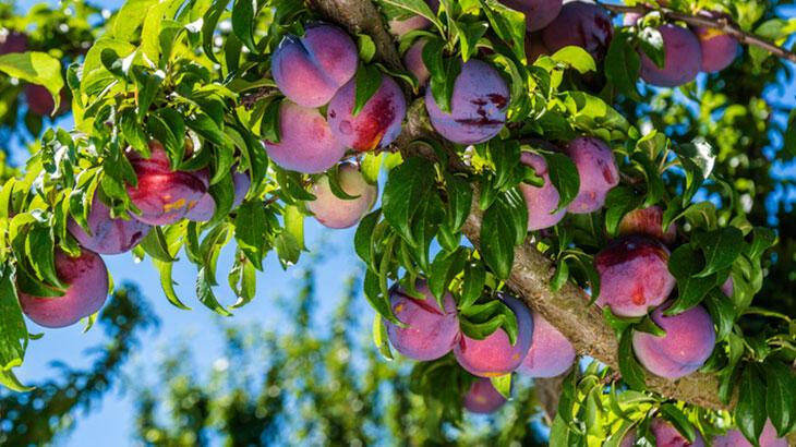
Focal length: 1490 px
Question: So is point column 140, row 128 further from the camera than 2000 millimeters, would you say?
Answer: no

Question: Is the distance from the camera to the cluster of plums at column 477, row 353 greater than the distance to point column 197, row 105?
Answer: yes

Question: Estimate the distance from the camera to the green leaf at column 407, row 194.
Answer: around 854 millimeters

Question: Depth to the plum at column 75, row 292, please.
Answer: around 895 millimeters

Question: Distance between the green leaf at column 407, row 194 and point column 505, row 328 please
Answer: around 138 millimeters

